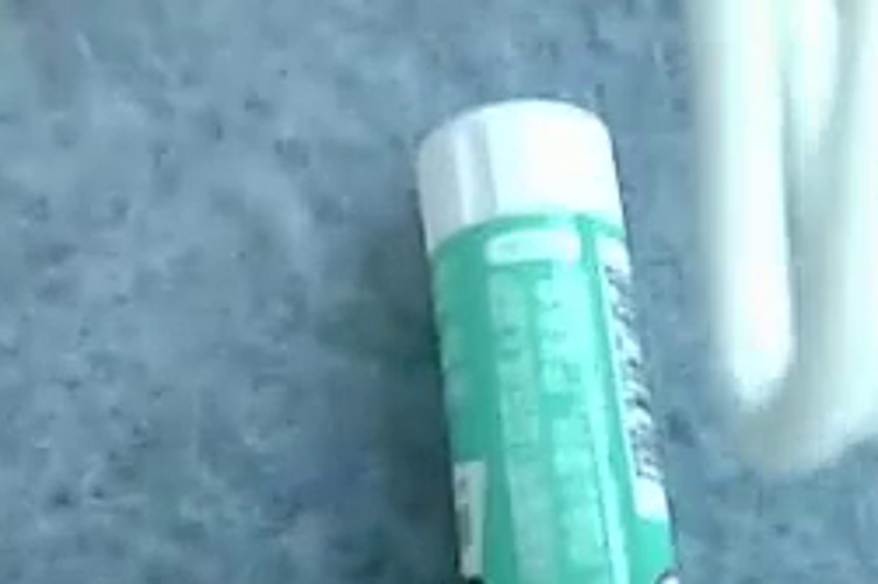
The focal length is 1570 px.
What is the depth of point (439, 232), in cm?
15.4
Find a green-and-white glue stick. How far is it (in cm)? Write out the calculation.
Pixel: (568, 536)
Edge pixels: (461, 566), (673, 542)
Apparent size = sqrt((673 - 461)^2 + (566 - 542)^2) = 213 px
Actual size ≈ 1.9 cm
Distance from the camera = focal length * actual size / apparent size = 1570 * 1.9 / 213 = 14.0 cm
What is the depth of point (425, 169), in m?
0.158
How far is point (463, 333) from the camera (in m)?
0.149
